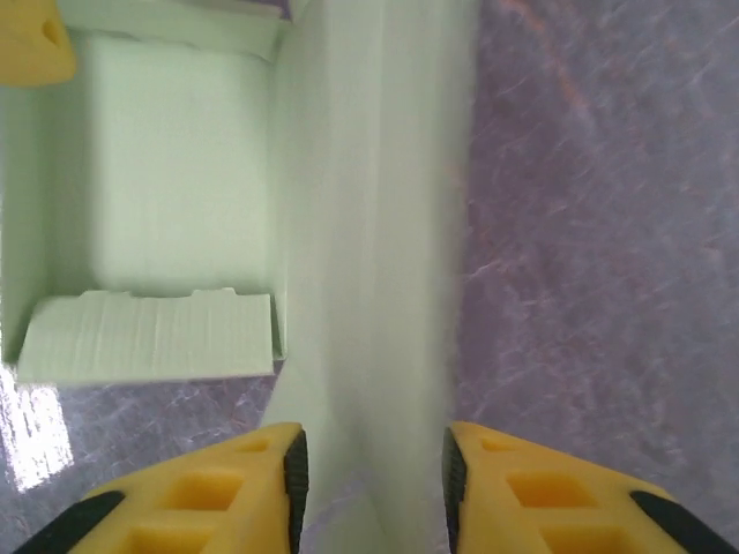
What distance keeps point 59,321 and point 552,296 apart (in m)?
0.26

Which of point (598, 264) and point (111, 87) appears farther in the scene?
point (598, 264)

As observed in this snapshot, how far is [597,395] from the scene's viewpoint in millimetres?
291

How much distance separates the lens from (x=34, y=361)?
18.0cm

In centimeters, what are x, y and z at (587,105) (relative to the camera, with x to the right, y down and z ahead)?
(13.6, -10.7, 28.5)

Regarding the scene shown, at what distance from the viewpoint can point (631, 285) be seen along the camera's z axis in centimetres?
29.6

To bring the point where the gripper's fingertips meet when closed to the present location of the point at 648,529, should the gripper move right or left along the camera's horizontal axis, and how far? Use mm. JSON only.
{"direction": "right", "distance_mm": 34}

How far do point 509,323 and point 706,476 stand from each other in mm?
193

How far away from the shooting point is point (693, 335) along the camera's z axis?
31.0 cm

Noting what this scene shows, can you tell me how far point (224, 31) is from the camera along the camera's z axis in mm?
216

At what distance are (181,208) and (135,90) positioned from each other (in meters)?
0.06

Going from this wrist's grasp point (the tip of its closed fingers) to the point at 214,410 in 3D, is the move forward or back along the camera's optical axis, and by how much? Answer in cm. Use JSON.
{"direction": "forward", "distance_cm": 14.0}

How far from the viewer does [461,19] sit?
0.26 m

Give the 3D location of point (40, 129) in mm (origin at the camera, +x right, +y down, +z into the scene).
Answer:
(-156, -67, 209)

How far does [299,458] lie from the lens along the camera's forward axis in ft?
0.30

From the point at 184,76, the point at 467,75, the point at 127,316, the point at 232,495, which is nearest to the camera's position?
the point at 232,495

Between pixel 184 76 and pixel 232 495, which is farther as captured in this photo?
pixel 184 76

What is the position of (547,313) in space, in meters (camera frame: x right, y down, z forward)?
(0.108, 0.025, 0.281)

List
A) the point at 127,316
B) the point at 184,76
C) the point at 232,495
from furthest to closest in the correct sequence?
1. the point at 184,76
2. the point at 127,316
3. the point at 232,495

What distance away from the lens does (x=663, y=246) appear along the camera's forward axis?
0.30m

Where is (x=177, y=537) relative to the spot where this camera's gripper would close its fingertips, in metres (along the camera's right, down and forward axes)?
(-0.026, -0.001, -0.035)

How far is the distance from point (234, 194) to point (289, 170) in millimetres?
33

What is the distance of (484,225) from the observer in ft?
0.88

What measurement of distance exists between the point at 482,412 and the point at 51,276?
0.24 m

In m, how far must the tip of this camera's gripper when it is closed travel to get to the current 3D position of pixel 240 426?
0.17

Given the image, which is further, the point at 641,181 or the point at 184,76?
the point at 641,181

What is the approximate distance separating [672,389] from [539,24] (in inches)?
10.10
